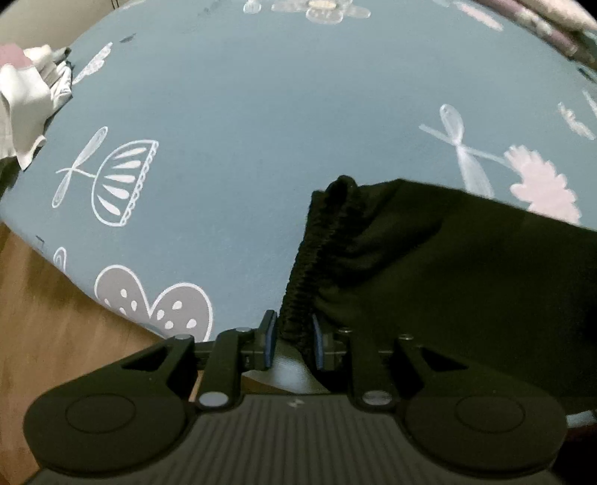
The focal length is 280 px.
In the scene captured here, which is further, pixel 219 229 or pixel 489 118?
pixel 489 118

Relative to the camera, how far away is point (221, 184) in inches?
9.28

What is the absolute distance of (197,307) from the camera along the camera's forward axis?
0.204 meters

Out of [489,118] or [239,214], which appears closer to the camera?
[239,214]

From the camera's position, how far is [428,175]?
232mm

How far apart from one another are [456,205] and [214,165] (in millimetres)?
214

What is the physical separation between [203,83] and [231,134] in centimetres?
11.0

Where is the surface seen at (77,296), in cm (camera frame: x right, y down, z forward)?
(-22.7, 4.7, 21.9)

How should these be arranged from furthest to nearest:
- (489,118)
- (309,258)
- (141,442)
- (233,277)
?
(489,118), (233,277), (309,258), (141,442)

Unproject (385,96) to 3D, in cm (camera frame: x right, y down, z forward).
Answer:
(10.2, -17.4, 26.6)

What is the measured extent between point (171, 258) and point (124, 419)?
18.5 centimetres

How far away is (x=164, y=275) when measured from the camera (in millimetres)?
213

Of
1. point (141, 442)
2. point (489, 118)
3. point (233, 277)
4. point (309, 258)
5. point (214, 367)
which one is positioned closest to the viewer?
point (141, 442)

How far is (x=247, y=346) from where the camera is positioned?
10.1cm

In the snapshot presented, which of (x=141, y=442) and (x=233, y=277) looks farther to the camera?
(x=233, y=277)

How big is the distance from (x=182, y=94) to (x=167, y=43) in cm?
18.8

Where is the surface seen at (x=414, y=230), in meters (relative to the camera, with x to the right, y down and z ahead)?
(0.086, -0.015, 0.189)

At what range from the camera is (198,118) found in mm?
264

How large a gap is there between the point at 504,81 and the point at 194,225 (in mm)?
512

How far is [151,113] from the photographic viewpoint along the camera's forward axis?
27.4cm

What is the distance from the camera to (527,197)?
22.5cm

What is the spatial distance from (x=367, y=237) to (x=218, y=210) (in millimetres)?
126

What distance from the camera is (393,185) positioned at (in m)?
0.193
